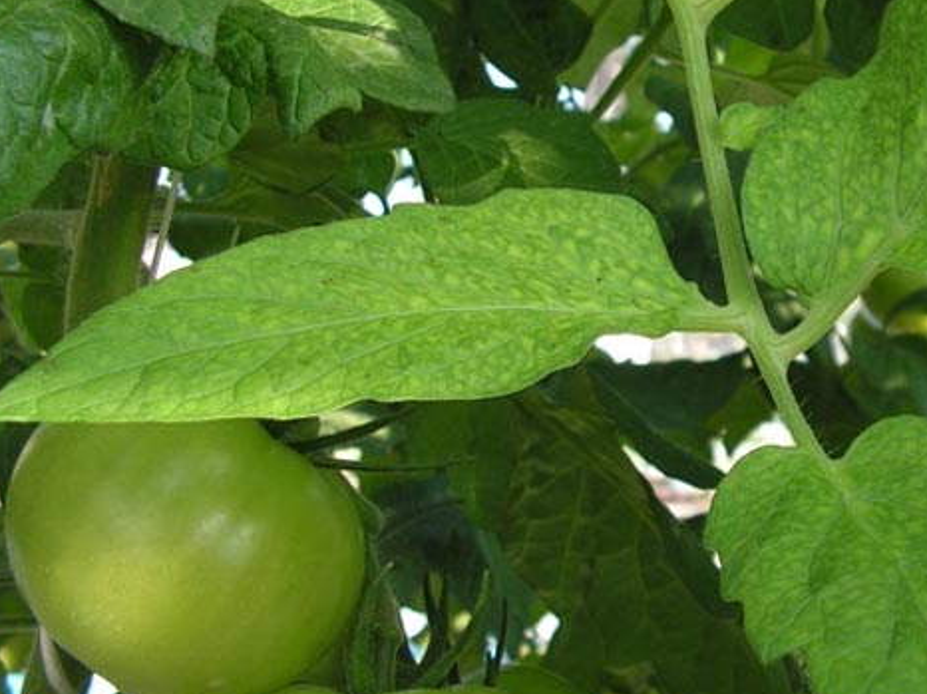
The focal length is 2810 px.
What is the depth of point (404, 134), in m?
0.624
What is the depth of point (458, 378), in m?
0.473
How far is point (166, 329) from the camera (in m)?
0.460
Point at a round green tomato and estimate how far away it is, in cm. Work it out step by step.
Location: (182, 557)
Endpoints: (6, 506), (353, 601)
Span in the image = sqrt((353 - 6)^2 + (601 - 506)^2) = 360 px
Real span ≈ 7.1 cm
Distance from the camera = focal length * real span / span in the image = 2810 * 7.1 / 360 = 55.4 cm
